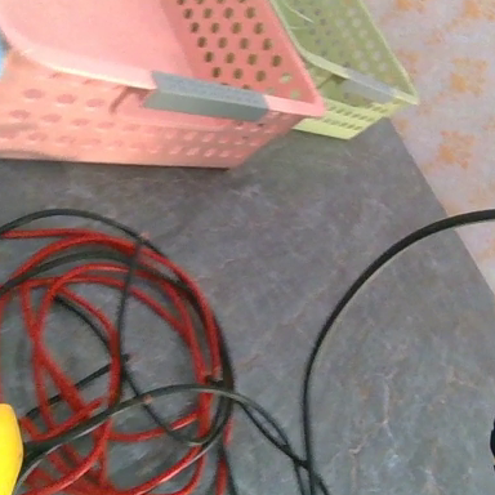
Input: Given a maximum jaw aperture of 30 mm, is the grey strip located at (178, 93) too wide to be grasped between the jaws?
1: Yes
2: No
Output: 2
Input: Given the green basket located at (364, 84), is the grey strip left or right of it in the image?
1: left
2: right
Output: 1
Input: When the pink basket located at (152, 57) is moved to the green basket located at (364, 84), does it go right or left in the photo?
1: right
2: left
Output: 1
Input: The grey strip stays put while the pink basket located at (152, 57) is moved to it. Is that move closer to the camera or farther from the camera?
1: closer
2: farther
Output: 1
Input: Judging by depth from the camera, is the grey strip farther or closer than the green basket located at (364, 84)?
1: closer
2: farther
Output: 1
